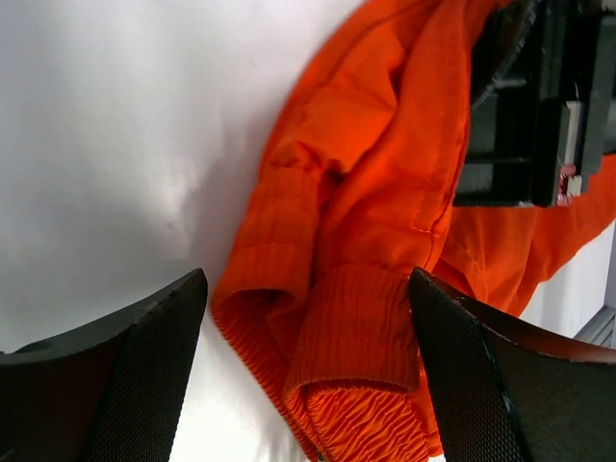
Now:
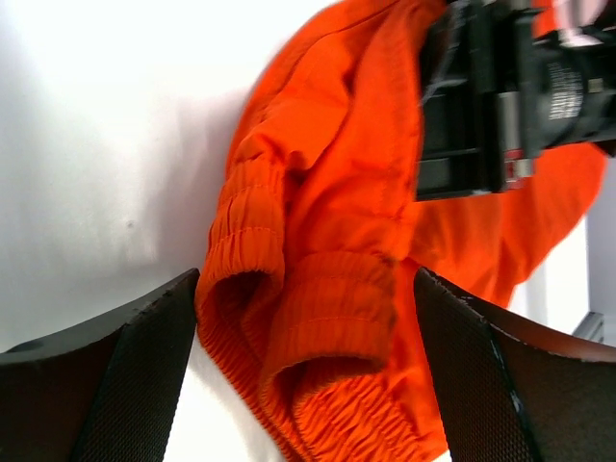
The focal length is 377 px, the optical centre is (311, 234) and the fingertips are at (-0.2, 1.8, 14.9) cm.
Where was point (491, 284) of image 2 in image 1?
[517, 283]
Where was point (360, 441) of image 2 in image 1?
[372, 435]
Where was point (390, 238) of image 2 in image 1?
[420, 253]
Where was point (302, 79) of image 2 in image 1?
[348, 73]
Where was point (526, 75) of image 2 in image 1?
[597, 83]
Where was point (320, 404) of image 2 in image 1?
[335, 399]
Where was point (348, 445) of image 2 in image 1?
[360, 439]
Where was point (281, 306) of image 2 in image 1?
[307, 314]
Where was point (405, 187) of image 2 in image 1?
[444, 199]
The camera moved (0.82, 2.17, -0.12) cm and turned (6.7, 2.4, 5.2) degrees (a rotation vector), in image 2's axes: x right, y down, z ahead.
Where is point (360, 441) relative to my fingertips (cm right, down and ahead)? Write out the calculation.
In image 1: (372, 435)
Lens distortion: small
Corrected for the turn = (372, 435) rotated by (-6.7, -2.4, -5.2) degrees = (381, 488)
Shift in y = 488 - 441 = 47 px
Pixels from centre = 488 - 234 = 254 px
Depth = (focal length · move down - pixels from centre · move ahead) / shift = (377 · 2.17 - 254 · (-0.12)) / 47 = (818.09 - (-30.48)) / 47 = 848.57 / 47 = 18.1 cm
Right of the camera = (x - centre x) · depth / focal length = (360 - 311) · 18.1 / 377 = 2.4 cm
Down from the camera = (y - centre y) · depth / focal length = (441 - 234) · 18.1 / 377 = 9.9 cm
From the fingertips = (right, down, depth) - fingertips = (2.4, 9.9, 18.1) - (-0.2, 1.8, 14.9) = (2.6, 8.1, 3.2) cm
Would the fingertips close on that exact spot? no
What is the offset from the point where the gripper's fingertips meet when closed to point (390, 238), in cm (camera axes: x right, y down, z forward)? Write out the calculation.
In image 1: (420, 253)
Lens distortion: small
Corrected for the turn = (420, 253) rotated by (-6.7, -2.4, -5.2) degrees = (407, 288)
Shift in y = 288 - 238 = 50 px
Pixels from centre = 288 - 234 = 54 px
Depth = (focal length · move down - pixels from centre · move ahead) / shift = (377 · 2.17 - 54 · (-0.12)) / 50 = (818.09 - (-6.48)) / 50 = 824.57 / 50 = 16.5 cm
Right of the camera = (x - centre x) · depth / focal length = (390 - 311) · 16.5 / 377 = 3.5 cm
Down from the camera = (y - centre y) · depth / focal length = (238 - 234) · 16.5 / 377 = 0.2 cm
From the fingertips = (right, down, depth) - fingertips = (3.5, 0.2, 16.5) - (-0.2, 1.8, 14.9) = (3.7, -1.6, 1.6) cm
Would the fingertips close on that exact spot? no
